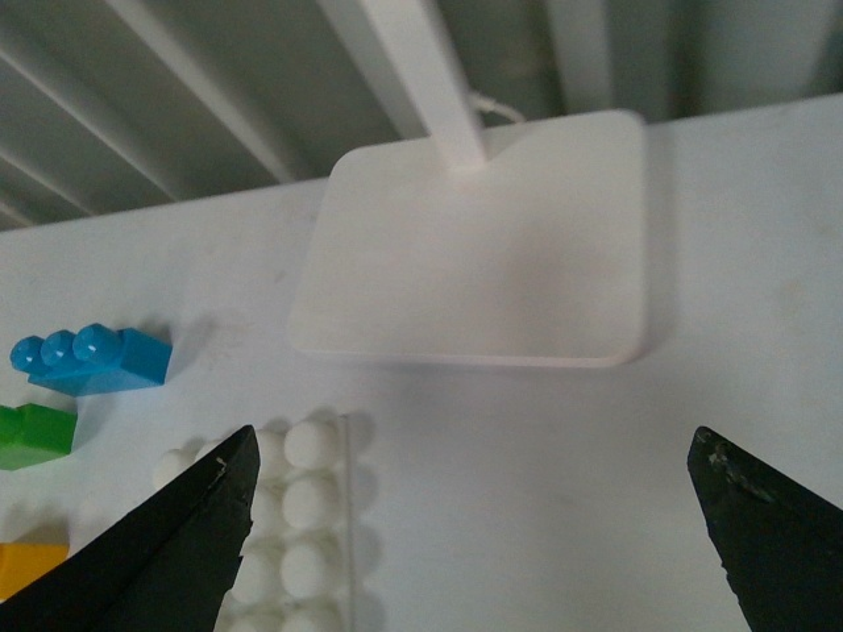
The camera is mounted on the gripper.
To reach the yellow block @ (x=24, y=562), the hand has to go left.
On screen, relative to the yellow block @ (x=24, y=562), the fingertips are higher.
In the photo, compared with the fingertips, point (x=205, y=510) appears lower.
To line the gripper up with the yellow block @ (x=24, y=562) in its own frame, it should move 0.262 meters to the left and 0.229 meters down.
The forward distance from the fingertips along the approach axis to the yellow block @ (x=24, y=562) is 0.133 meters.
